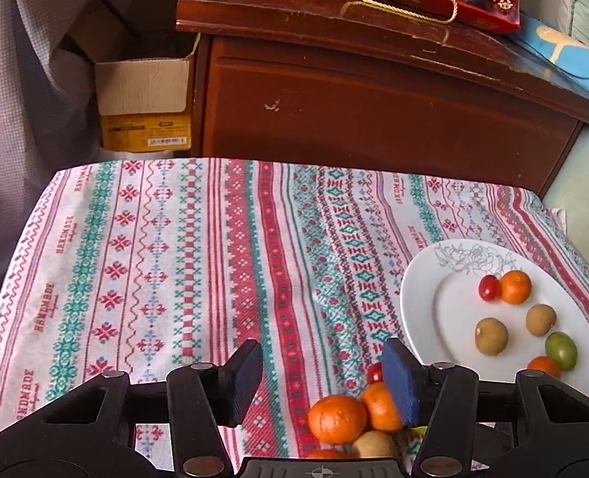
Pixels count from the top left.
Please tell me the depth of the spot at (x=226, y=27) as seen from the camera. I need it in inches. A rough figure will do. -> 12 in
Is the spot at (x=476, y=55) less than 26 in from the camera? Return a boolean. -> true
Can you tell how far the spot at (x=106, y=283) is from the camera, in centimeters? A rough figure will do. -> 27 cm
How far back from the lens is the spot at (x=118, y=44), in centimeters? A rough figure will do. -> 54 cm
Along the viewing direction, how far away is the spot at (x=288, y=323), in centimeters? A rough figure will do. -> 28 cm
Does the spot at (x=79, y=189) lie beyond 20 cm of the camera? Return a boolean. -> true
